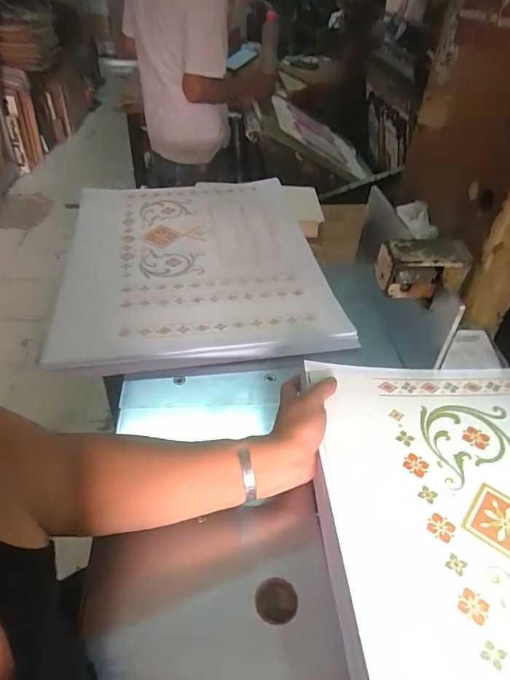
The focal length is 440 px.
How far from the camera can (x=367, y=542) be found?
43.0 cm

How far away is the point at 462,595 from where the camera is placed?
1.283 feet

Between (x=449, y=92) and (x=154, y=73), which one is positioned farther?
(x=154, y=73)

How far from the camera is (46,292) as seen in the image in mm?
2014

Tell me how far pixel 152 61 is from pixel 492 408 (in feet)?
4.391

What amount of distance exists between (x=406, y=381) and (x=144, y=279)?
0.476 metres

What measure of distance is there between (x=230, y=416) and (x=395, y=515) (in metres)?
0.268

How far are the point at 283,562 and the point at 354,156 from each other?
1.579 metres

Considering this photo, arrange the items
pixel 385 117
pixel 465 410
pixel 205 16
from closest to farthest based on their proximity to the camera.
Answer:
1. pixel 465 410
2. pixel 205 16
3. pixel 385 117

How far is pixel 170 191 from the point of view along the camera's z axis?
102.8cm

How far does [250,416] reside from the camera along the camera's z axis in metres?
0.634

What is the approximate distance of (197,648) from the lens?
40.1cm

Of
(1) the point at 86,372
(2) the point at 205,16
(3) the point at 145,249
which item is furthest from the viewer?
(2) the point at 205,16

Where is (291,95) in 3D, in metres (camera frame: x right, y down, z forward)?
(0.157, -1.066, 1.926)

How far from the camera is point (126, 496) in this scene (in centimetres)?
41.1

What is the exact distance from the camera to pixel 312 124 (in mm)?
1640

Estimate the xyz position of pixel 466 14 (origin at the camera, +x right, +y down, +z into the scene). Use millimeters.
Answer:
(275, -423, 573)

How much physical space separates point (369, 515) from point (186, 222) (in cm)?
70.2

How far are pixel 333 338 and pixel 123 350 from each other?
317 mm

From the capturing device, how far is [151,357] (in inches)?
25.35

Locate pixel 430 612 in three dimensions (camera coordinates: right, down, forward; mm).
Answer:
(152, 236, 383)

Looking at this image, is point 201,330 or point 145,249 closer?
point 201,330
